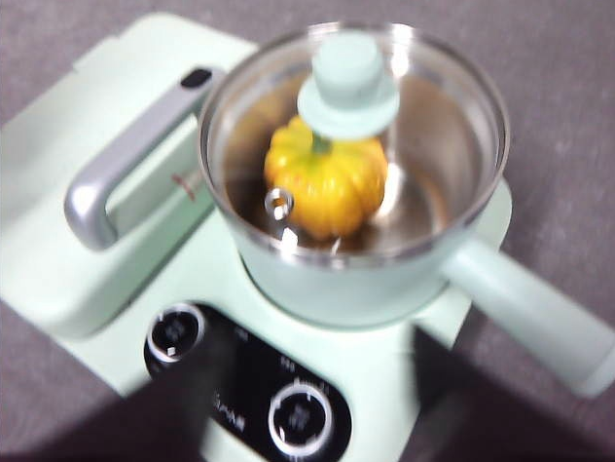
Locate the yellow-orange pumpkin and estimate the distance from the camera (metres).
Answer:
(326, 184), 0.262 metres

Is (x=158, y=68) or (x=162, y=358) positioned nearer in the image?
(x=162, y=358)

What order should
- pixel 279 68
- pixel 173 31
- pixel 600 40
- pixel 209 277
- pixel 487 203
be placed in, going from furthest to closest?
pixel 600 40, pixel 173 31, pixel 209 277, pixel 279 68, pixel 487 203

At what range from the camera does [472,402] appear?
79 millimetres

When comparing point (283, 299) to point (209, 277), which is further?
point (209, 277)

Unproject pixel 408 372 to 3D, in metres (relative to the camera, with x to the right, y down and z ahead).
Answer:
(0.057, 0.080, 0.248)

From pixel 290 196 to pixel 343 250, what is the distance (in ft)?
0.350

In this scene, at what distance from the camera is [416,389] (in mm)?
107

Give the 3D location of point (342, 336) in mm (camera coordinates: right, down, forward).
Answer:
(21, 63, 261)

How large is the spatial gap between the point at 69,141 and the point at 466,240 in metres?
0.278

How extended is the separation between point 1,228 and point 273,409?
208mm

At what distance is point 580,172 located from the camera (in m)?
0.373

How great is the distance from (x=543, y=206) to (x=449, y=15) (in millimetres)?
270

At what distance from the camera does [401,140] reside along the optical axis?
11.41 inches

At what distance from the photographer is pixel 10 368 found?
328mm

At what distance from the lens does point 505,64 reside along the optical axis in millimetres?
451

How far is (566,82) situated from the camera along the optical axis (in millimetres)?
429

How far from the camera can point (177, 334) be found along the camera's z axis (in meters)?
0.249
